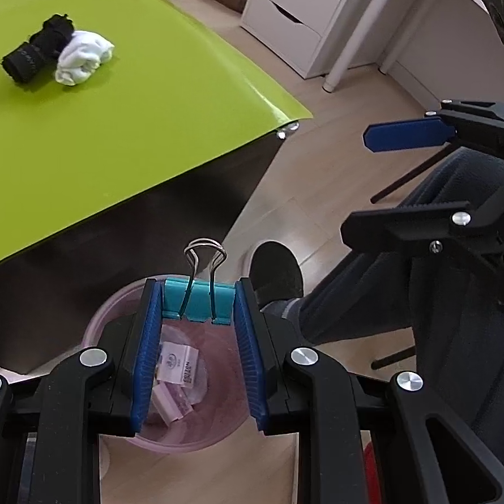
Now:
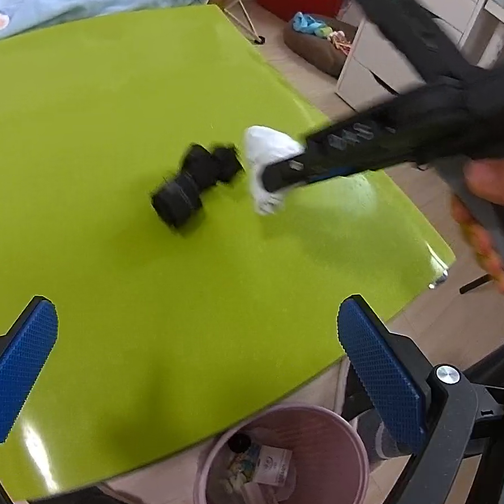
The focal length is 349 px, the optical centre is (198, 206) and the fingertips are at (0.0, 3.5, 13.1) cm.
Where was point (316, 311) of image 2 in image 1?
[150, 142]
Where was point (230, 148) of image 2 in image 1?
[63, 16]
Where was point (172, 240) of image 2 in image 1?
[23, 96]
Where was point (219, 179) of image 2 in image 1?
[59, 47]
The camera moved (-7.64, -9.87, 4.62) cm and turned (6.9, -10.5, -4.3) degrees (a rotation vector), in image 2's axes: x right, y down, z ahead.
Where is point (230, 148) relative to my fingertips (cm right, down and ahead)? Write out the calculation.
Match in image 1: (63, 16)
Lens distortion: too large to triangulate
Estimated depth ≈ 27.5 cm
Right of the camera = (x - centre x) * depth / focal length = (230 - 198) * 27.5 / 349 = 2.5 cm
Down from the camera = (y - centre y) * depth / focal length = (148 - 206) * 27.5 / 349 = -4.6 cm
Offset = (right, down, depth) - fingertips = (2.5, -4.6, 27.5) - (0.0, 3.5, 13.1) = (2.5, -8.1, 14.4) cm
Is that point where the fingertips would close? no
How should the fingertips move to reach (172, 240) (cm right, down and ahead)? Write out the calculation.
Match in image 1: (23, 96)
Lens distortion: too large to triangulate
Estimated depth ≈ 26.9 cm
Right of the camera = (x - centre x) * depth / focal length = (172 - 198) * 26.9 / 349 = -2.0 cm
Down from the camera = (y - centre y) * depth / focal length = (240 - 206) * 26.9 / 349 = 2.6 cm
Offset = (right, down, depth) - fingertips = (-2.0, 2.6, 26.9) - (0.0, 3.5, 13.1) = (-2.0, -0.9, 13.8) cm
Is that point where the fingertips would close? no
